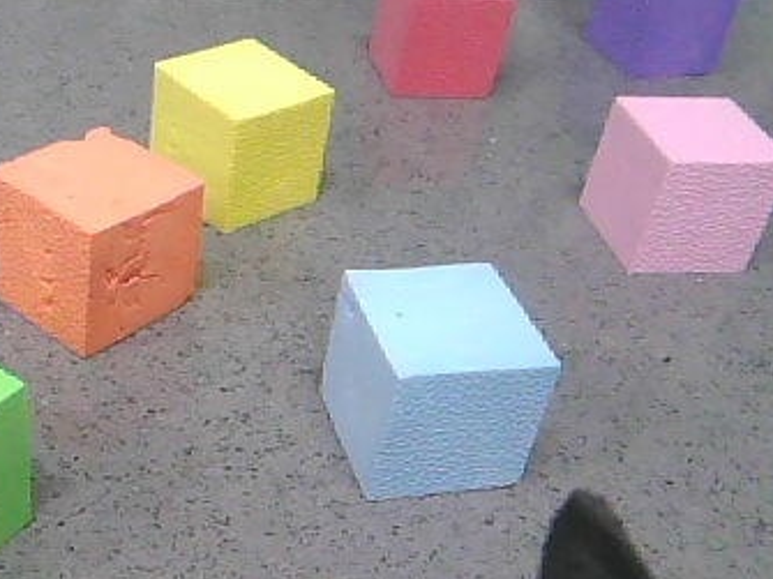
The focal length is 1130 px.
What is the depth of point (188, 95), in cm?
51.3
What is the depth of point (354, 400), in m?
0.411
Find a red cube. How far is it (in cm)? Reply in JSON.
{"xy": [446, 8], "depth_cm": 62.3}
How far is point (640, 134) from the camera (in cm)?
52.1
